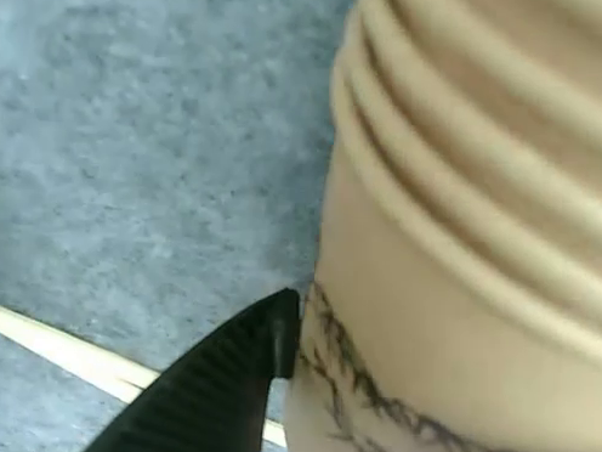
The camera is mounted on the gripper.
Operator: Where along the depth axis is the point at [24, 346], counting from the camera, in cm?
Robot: 18.4 cm
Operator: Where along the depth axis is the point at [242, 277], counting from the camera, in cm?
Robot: 14.8 cm
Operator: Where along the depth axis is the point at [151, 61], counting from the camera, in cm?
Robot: 11.6 cm
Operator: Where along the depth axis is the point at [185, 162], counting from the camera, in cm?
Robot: 13.0 cm
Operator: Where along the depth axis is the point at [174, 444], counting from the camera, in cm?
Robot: 8.8 cm
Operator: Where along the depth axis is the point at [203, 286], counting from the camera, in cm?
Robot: 15.2 cm
